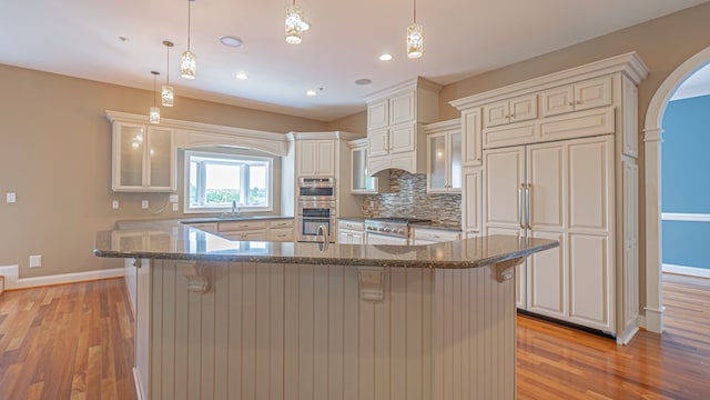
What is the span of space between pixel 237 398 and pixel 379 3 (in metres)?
2.92

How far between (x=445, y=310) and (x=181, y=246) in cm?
126

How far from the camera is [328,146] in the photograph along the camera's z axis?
5.66 meters

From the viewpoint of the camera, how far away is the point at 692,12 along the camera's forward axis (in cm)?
277

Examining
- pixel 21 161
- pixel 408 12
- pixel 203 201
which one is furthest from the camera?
pixel 203 201

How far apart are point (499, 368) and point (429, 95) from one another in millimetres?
3700

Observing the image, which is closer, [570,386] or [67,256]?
[570,386]

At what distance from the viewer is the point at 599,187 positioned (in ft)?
9.27

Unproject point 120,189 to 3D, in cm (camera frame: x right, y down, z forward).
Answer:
(-315, -14, 444)

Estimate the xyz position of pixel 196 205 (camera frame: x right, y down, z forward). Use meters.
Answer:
(-2.59, 0.08, 5.40)

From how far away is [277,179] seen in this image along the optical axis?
20.5 feet

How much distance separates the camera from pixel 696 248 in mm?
5102

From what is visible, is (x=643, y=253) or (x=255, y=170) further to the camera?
(x=255, y=170)

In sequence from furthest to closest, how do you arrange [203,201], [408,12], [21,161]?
[203,201] > [21,161] > [408,12]

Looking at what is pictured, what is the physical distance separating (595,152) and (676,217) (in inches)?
158

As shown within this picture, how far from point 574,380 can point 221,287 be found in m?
2.33

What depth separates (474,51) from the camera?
3592 millimetres

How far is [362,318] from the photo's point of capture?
1.49 metres

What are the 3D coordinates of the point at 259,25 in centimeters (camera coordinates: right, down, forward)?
(-89, -162, 306)

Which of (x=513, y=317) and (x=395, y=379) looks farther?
(x=513, y=317)

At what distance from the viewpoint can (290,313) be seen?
154cm

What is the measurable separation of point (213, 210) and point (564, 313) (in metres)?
5.05

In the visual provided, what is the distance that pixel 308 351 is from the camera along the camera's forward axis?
5.04ft
